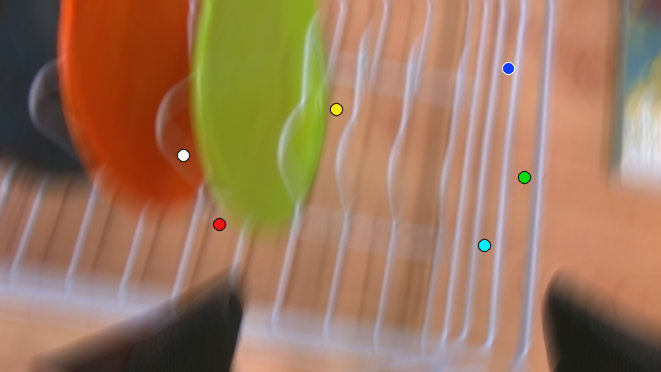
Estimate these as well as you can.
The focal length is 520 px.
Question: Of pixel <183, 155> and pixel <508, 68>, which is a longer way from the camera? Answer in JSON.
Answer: {"answer": "pixel <508, 68>"}

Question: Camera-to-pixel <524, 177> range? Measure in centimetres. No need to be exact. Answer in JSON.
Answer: {"answer_cm": 36}

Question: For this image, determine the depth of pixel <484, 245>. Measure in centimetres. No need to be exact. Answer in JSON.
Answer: {"answer_cm": 35}

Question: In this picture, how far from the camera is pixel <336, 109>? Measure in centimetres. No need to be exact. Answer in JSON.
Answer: {"answer_cm": 38}

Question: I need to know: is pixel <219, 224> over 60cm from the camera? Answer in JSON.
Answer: {"answer": false}

